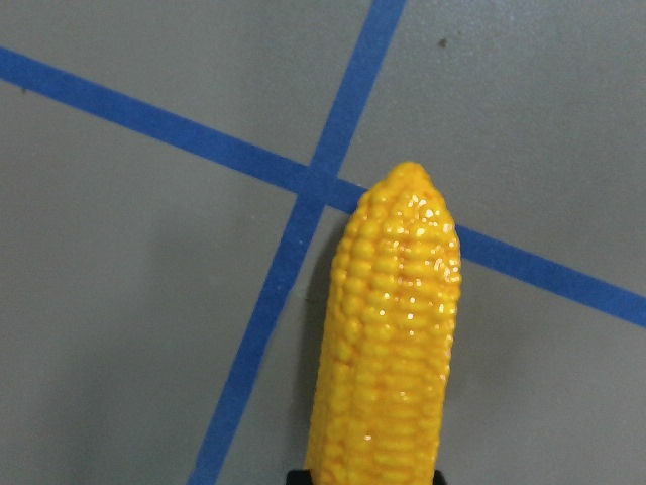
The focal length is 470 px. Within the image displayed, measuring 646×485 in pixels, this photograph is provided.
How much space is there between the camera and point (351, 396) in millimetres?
122

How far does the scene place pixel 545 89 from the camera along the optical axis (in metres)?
0.149

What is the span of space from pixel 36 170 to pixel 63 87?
0.029 metres

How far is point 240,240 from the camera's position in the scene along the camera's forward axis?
15.8cm

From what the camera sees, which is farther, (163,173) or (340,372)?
(163,173)

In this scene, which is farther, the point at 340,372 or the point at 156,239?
the point at 156,239

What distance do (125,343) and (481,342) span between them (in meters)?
0.125

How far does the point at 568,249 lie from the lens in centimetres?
15.7

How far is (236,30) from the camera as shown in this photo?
0.486 feet

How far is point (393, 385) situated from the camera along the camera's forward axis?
0.121 m

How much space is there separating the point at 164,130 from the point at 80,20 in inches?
1.69

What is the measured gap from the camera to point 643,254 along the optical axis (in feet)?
0.515

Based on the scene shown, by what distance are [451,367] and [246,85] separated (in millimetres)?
119

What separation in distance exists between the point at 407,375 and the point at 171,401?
0.303 ft

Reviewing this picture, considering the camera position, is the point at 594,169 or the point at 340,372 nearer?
the point at 340,372

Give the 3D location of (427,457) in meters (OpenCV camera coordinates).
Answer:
(0.027, 0.057, 0.123)

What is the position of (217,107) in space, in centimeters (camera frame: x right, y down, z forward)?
(-3.4, -4.3, 15.2)

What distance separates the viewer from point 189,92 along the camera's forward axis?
151 mm

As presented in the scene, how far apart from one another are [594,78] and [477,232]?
0.061 m

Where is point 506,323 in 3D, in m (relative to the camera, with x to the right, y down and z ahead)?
(0.063, 0.029, 0.161)

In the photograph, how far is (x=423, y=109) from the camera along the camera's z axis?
0.495ft
